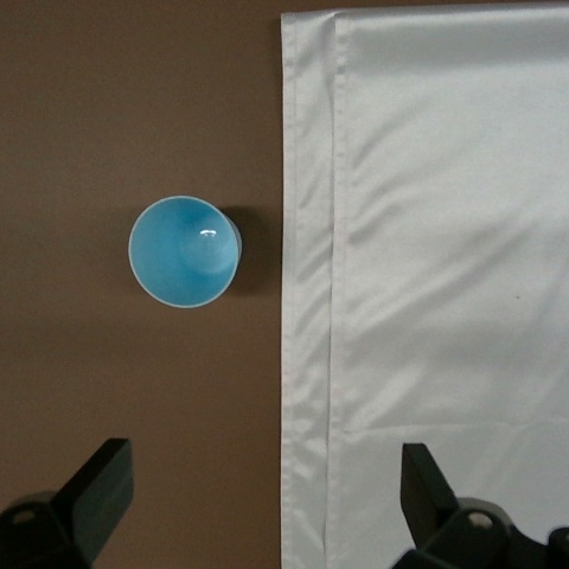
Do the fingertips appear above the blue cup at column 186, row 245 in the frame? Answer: no
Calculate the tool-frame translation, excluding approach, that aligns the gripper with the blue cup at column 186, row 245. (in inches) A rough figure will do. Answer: left by 3 in, then up by 3 in
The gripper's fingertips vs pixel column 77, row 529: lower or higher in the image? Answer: higher
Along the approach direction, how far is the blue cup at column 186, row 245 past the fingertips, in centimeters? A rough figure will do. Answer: about 24 cm
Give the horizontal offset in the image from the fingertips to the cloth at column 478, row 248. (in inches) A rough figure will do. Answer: right by 6 in
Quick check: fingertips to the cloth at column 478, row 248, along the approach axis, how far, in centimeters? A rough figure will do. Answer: about 23 cm
